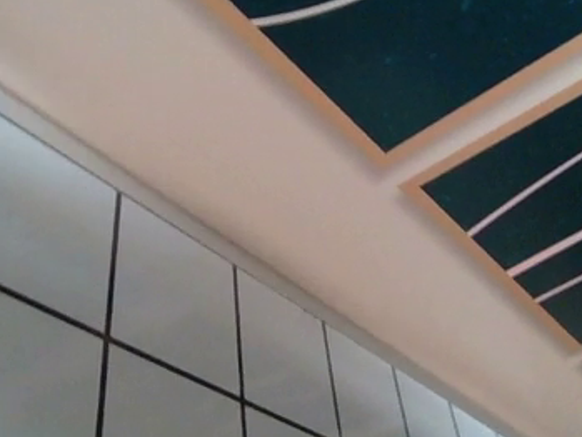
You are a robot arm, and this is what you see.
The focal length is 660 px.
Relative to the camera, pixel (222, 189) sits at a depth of 17 in.
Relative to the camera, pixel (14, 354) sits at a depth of 10 in.
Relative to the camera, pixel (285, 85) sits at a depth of 15 in.
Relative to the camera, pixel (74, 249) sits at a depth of 13 in.
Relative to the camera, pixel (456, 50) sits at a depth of 15 in.
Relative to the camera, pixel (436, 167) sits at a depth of 18 in.
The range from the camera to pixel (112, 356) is 12 in.
